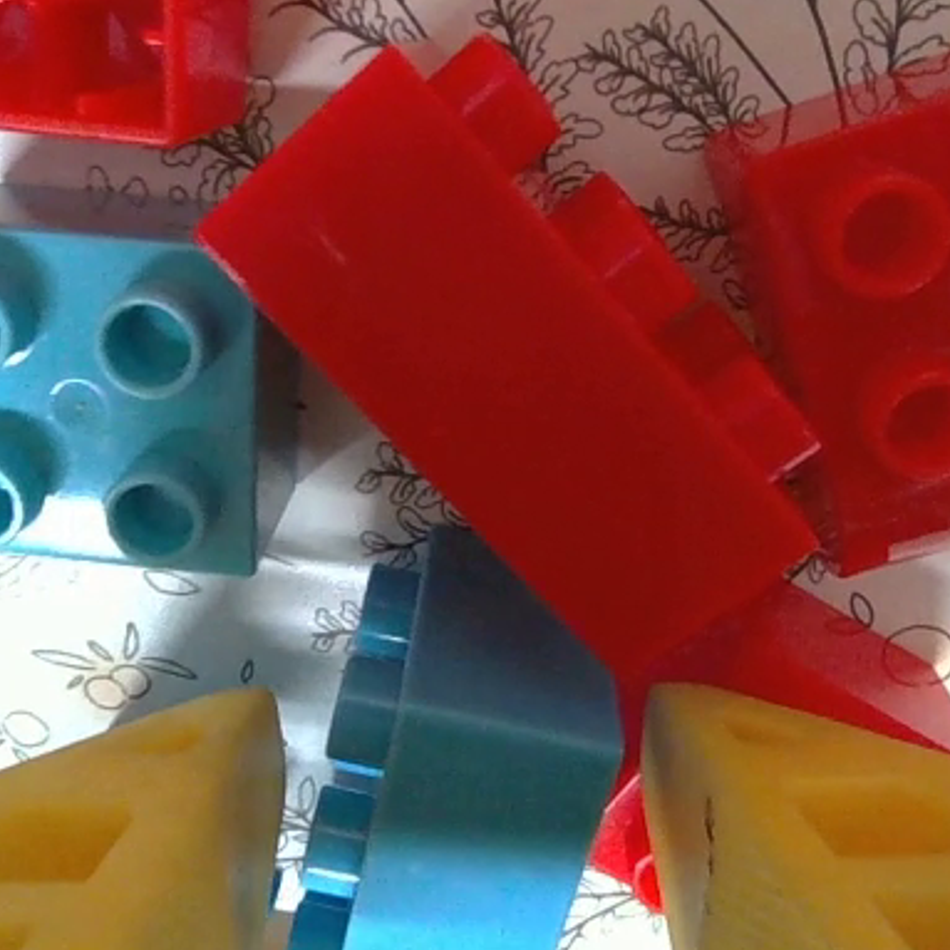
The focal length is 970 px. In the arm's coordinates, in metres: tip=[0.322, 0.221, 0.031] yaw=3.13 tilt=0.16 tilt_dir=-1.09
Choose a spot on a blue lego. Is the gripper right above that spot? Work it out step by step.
Blue lego: at (477, 732)
Spot straight below the gripper: (466, 730)
Gap right in the picture ≈ 0.002 m
Gap up in the picture ≈ 0.009 m
Picture right, in the arm's axes = (cos(yaw), sin(yaw)) = (cos(3.13), sin(3.13)) = (-1.000, 0.012)
Picture up, in the arm's axes = (-sin(yaw), cos(yaw)) = (-0.012, -1.000)
Move = gap right × picture right + gap up × picture up = 0.002 × (-1.000, 0.012) + 0.009 × (-0.012, -1.000) = (-0.002, -0.009) m
Goal = tip + move = (0.322, 0.221) + (-0.002, -0.009) = (0.320, 0.212) m
Length of the move = √((-0.002)² + (-0.009)²) = 0.009 m
Lined up (within 0.02 m)? 0.009 < 0.02, so yes
